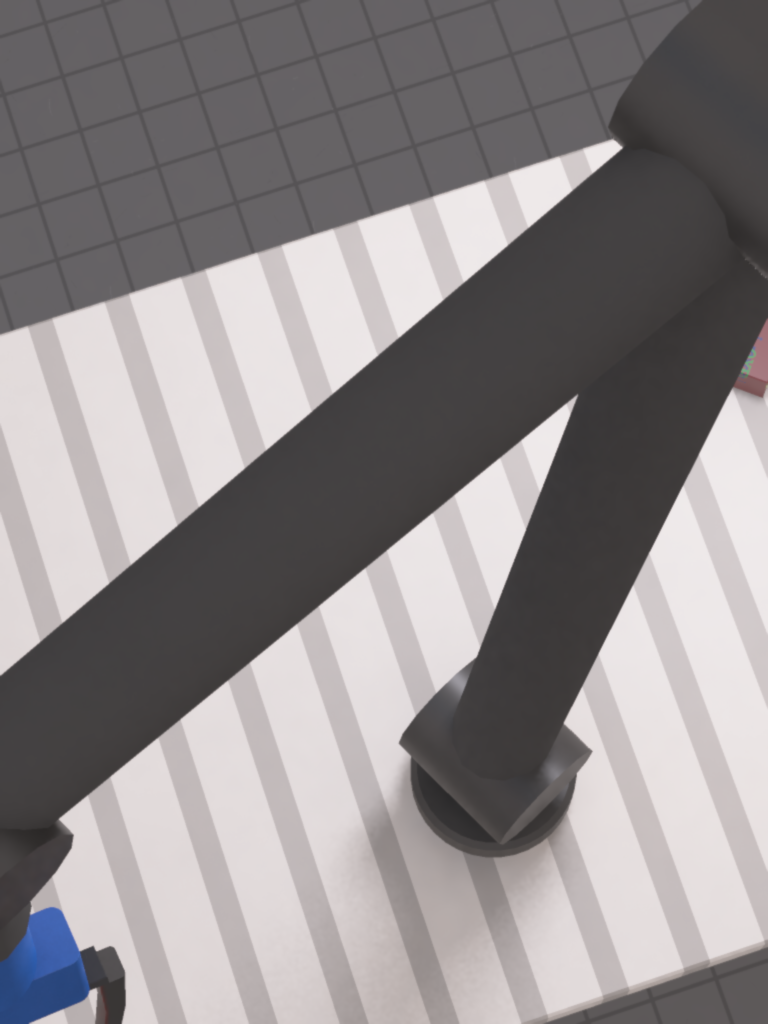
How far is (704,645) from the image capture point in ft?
5.795

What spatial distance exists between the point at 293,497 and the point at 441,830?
2.274ft

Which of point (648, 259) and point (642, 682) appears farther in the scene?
point (642, 682)

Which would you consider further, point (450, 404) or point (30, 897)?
point (30, 897)

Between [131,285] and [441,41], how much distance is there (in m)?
0.379

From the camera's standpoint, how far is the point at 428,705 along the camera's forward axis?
64.15 inches

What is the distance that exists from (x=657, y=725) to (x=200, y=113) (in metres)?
1.154

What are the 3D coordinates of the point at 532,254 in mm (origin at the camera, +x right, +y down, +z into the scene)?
(52, -90, 1013)

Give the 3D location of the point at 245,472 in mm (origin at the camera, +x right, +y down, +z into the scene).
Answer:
(-51, -15, 1066)

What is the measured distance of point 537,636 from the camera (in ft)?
4.625

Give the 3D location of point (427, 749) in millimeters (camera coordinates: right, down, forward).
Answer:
(25, 134, 1636)

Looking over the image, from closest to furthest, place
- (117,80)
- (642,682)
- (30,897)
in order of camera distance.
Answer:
(30,897) < (642,682) < (117,80)

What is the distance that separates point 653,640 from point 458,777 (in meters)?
0.197

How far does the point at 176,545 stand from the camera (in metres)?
1.069

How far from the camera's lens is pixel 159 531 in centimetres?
179.2

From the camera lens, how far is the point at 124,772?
68.99 inches

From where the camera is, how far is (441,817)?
5.597 ft

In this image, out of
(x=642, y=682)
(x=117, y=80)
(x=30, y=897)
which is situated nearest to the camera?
(x=30, y=897)

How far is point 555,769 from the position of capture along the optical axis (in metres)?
1.615

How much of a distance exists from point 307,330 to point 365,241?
70 mm

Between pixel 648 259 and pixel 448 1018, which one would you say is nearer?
pixel 648 259

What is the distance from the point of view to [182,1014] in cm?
171.3

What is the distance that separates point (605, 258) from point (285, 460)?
14.2 cm
